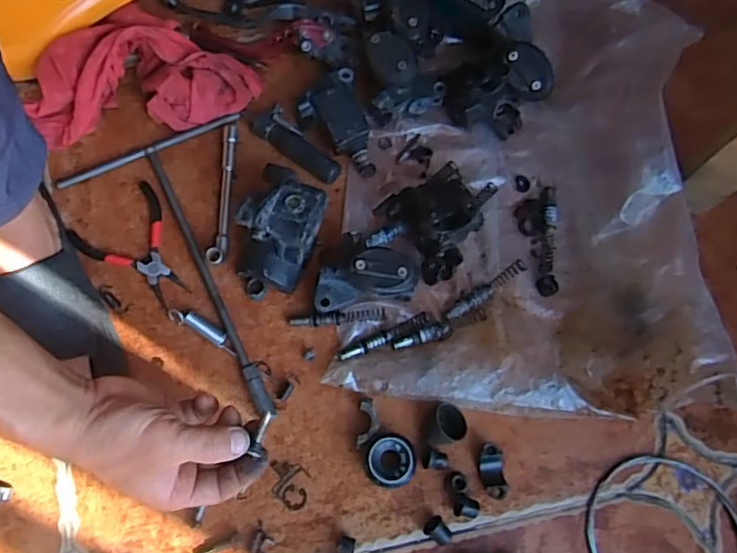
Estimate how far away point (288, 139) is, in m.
0.549
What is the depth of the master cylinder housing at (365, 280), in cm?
49.6
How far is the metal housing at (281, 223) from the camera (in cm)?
49.9
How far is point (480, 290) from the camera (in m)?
0.513
